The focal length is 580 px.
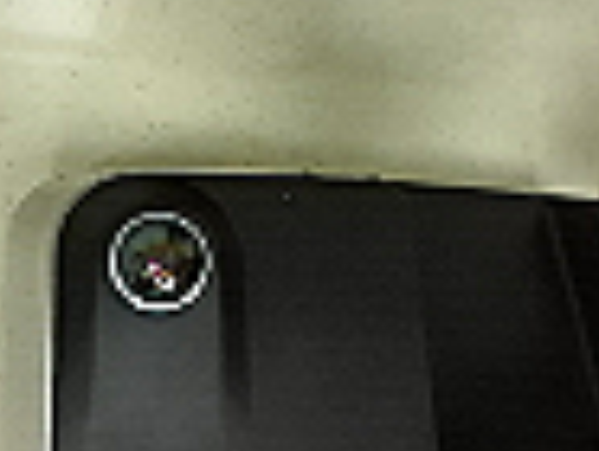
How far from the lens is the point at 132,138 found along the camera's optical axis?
62.2 cm

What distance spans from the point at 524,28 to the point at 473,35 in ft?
0.346

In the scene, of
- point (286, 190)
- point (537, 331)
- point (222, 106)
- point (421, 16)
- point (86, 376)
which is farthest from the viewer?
point (421, 16)

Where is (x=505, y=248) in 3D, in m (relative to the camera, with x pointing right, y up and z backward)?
(0.174, -0.019, -0.486)

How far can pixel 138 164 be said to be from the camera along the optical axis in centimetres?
61.9

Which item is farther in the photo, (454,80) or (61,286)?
(454,80)

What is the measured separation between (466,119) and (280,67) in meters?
0.282

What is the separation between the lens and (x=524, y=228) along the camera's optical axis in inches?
19.79

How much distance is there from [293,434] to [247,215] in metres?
0.130

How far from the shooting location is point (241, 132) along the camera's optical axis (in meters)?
0.671

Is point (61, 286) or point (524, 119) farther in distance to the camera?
point (524, 119)

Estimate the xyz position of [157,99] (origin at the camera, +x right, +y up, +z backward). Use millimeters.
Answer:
(-152, 135, -639)

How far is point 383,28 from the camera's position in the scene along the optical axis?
0.770 metres

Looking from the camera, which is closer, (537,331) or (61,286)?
(61,286)

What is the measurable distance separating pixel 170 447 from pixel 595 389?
348mm

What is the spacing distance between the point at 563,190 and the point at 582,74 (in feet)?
0.658

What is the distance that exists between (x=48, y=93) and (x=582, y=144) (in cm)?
75.7

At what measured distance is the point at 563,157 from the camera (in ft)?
2.885

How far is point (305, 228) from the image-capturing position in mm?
365

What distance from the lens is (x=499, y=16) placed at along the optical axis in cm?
86.1

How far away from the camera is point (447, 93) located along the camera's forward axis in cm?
80.2

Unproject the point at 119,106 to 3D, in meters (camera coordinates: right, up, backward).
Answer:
(-0.187, 0.124, -0.621)

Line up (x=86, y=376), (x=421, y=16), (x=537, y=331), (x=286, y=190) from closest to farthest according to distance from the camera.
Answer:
(x=86, y=376)
(x=286, y=190)
(x=537, y=331)
(x=421, y=16)
